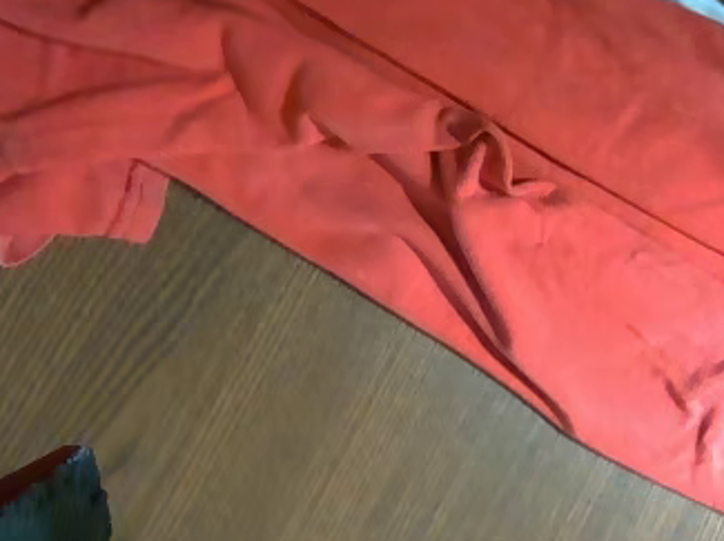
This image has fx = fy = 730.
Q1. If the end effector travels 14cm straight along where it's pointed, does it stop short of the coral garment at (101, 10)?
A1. yes

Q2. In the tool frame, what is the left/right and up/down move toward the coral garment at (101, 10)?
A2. left 0.129m; up 0.031m

